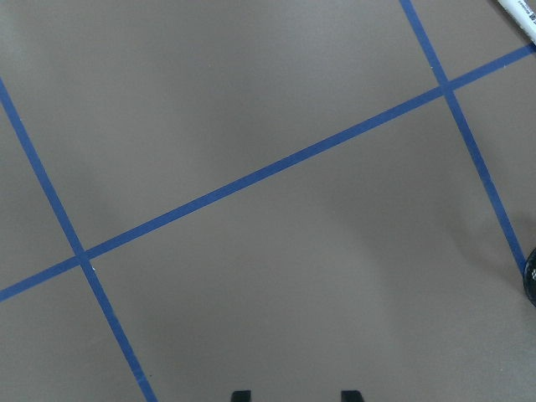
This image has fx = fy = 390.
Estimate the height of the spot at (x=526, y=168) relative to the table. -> Its height is 0.0 centimetres.
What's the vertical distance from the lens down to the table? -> It's 39.0 centimetres up.
